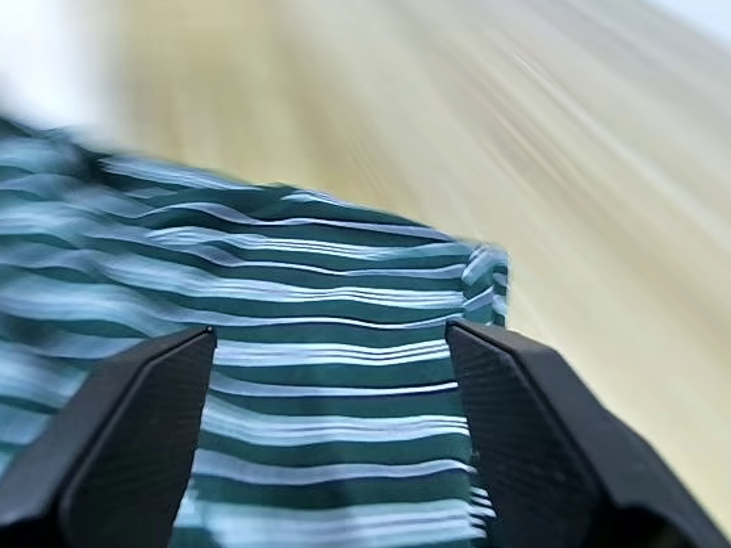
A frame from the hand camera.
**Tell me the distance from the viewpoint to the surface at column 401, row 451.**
around 6.1 inches

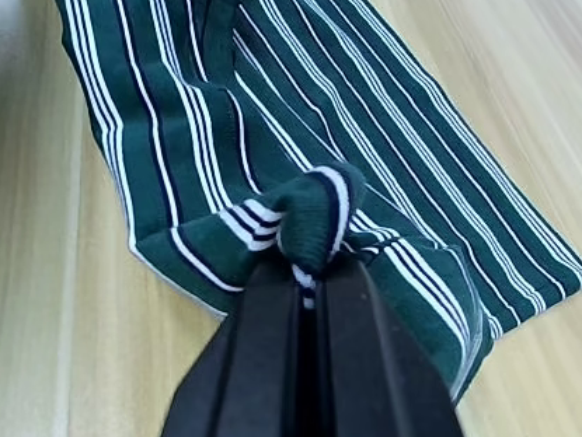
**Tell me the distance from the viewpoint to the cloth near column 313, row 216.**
around 3.3 inches

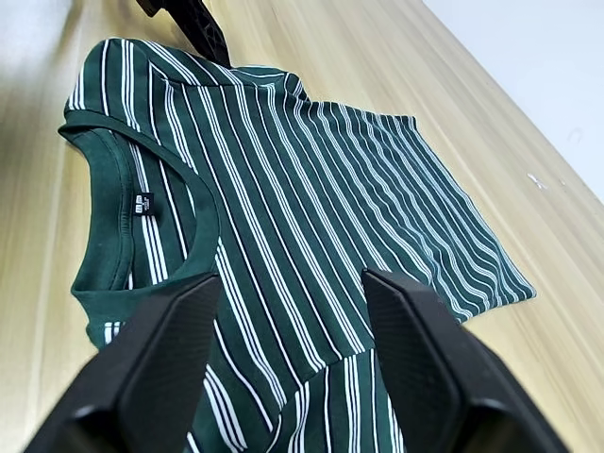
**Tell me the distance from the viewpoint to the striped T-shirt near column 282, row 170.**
around 10.1 inches

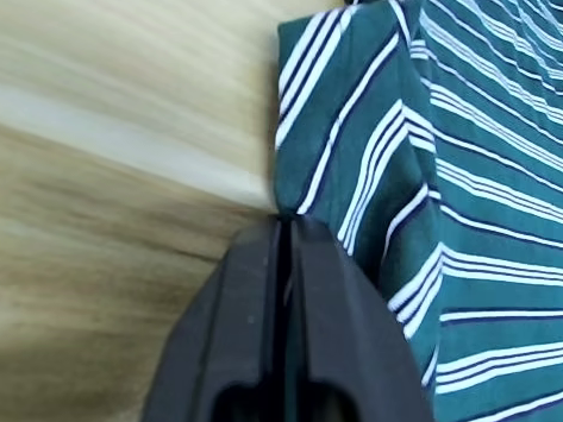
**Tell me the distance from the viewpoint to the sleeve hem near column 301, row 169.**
around 3.9 inches

